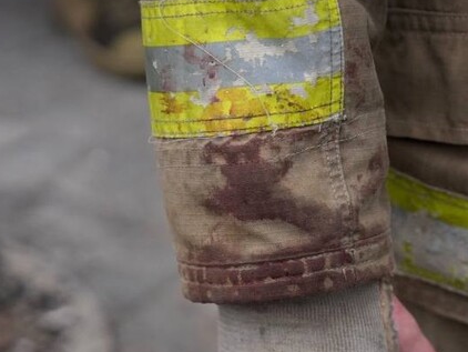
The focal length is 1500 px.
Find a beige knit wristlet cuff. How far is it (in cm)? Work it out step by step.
Position in the image: (309, 340)
Opposite edges: (219, 344), (387, 335)
Apparent size = √((387 − 219)² + (344 − 335)²) = 168 px
Actual size ≈ 10.0 cm
Depth = focal length × actual size ÷ apparent size = 1500 × 10.0 ÷ 168 = 89.3 cm
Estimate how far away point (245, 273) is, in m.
0.867
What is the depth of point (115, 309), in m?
1.785
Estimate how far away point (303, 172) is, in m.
0.858
